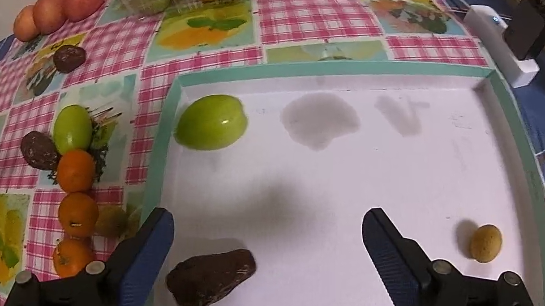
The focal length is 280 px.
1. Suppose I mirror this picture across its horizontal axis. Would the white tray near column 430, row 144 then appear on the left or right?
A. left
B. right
B
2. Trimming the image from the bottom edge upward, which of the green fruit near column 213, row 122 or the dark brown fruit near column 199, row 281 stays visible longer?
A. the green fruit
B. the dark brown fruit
A
